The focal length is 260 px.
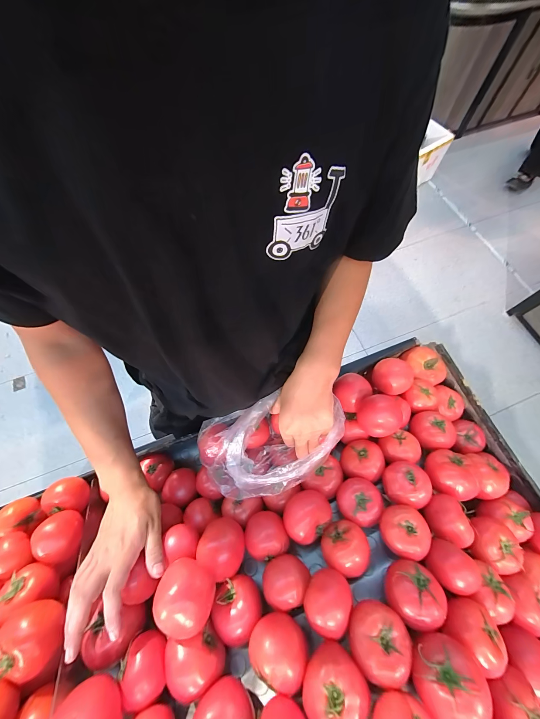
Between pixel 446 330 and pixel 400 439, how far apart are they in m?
1.54

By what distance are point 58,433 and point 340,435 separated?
1.67 m

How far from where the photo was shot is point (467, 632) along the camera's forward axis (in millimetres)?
303

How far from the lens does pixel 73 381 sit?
0.38 m

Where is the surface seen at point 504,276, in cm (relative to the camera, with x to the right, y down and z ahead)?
(149.4, -53.1, 167.0)

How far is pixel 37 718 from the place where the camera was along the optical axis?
289mm

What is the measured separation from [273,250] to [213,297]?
7.0 centimetres

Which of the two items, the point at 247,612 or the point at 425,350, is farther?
the point at 425,350

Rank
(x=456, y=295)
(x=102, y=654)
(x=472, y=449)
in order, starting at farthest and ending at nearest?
(x=456, y=295), (x=472, y=449), (x=102, y=654)

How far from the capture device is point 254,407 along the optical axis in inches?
17.63

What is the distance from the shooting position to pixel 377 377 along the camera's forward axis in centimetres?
51.4

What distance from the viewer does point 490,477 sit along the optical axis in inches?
16.95

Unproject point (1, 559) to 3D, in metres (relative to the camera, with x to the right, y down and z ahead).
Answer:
(-0.386, 0.288, 0.378)

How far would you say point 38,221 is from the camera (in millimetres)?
172

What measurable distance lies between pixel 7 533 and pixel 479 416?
0.85 m

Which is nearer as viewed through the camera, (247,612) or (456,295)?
(247,612)

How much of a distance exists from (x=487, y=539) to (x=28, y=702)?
60.5 centimetres

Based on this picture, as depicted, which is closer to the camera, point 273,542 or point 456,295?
point 273,542

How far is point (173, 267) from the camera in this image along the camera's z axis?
0.21 meters

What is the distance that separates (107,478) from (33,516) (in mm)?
193

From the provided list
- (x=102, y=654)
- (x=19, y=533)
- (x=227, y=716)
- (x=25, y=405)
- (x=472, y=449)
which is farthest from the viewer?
(x=25, y=405)

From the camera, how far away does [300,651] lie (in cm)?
29.7

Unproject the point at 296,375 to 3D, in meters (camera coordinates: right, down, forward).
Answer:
(0.039, 0.023, 0.384)
